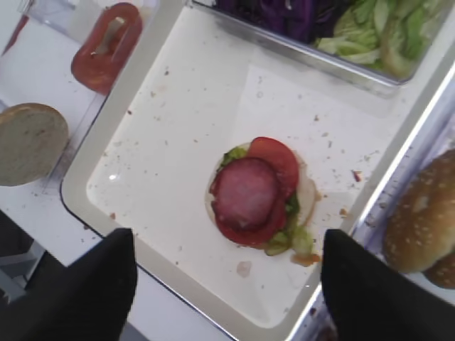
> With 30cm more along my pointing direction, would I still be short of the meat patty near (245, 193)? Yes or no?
no
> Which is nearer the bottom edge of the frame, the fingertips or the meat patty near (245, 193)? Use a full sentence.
The fingertips are nearer the bottom of the frame than the meat patty near (245, 193).
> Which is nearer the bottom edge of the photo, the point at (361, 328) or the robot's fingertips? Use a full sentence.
The point at (361, 328) is closer to the bottom edge than the robot's fingertips.
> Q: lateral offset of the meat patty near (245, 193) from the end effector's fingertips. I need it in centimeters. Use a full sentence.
Lining my fingers up with the meat patty near (245, 193) takes a sideways move of 1.4cm right.
